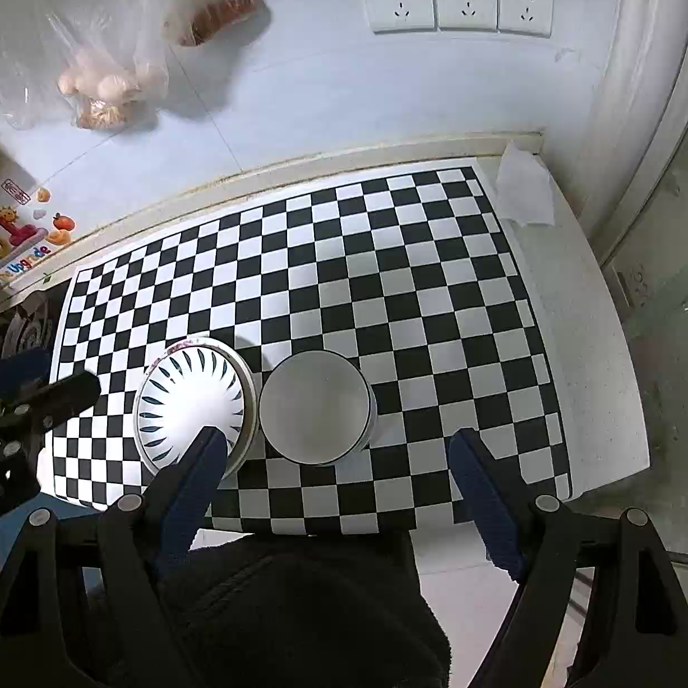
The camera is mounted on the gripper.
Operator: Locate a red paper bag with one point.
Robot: Not in this picture.
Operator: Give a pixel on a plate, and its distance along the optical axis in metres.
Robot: (190, 401), 0.41 m
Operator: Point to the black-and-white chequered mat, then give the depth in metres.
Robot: (395, 272), 0.43 m
